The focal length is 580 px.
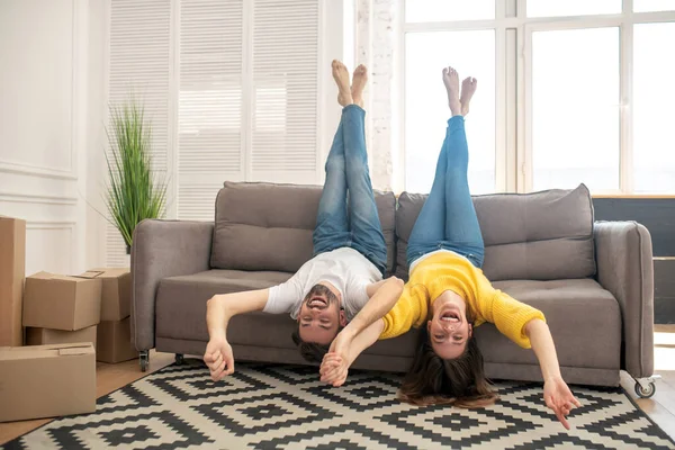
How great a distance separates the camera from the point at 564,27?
4.73 metres

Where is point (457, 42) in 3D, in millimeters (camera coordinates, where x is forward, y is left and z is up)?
(4988, -1028, 1568)

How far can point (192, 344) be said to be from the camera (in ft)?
8.31

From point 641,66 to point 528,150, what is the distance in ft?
3.57

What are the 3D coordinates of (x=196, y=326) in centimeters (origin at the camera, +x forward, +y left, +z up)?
(251, 61, -44)

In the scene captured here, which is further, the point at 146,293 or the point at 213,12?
the point at 213,12

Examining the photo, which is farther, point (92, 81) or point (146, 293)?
point (92, 81)

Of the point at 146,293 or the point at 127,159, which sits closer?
the point at 146,293

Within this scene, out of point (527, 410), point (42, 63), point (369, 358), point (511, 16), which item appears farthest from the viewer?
point (511, 16)

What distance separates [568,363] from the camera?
219 centimetres

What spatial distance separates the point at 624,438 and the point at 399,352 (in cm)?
86

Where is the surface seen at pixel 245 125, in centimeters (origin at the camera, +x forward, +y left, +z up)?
(442, 70, 76)

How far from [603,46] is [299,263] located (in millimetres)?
3389

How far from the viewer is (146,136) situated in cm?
448

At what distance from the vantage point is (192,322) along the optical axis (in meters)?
2.52

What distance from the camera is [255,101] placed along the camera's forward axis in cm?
441

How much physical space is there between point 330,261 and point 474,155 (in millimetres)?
2838

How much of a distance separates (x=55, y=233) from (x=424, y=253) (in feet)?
9.05

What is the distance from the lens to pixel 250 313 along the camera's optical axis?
2.45 metres

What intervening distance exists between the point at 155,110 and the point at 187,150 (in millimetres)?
405

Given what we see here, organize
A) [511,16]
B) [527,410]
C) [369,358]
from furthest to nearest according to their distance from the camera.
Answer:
[511,16]
[369,358]
[527,410]

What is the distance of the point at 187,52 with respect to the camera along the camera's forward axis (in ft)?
14.7

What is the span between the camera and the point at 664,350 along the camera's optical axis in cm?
313
